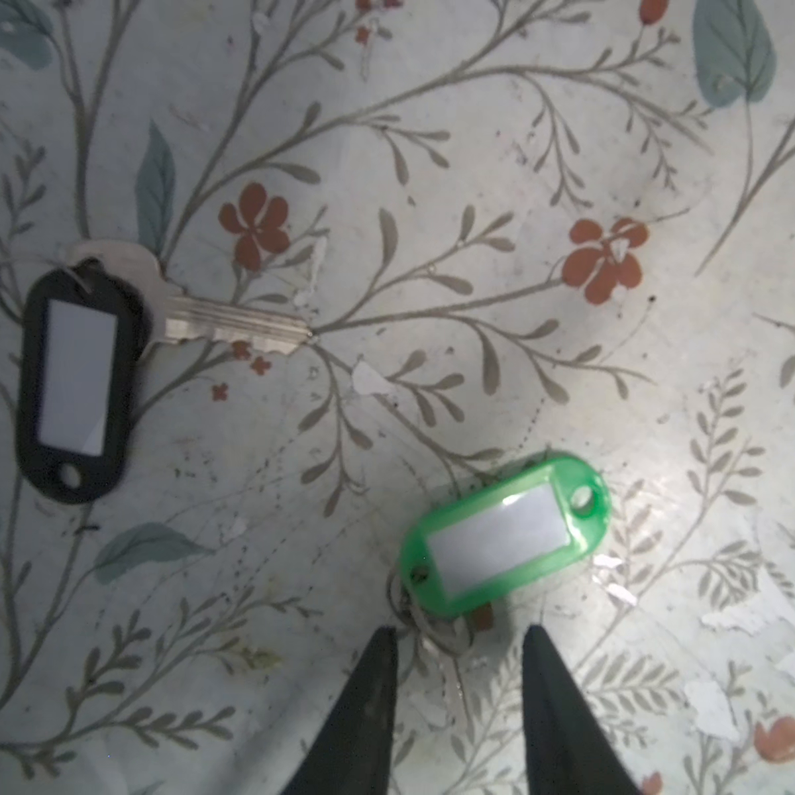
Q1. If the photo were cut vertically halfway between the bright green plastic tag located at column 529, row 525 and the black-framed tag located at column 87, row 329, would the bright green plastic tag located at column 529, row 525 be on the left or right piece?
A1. right

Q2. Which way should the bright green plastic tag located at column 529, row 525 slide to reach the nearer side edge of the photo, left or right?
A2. right

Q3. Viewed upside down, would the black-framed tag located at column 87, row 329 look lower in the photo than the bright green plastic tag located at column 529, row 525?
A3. yes

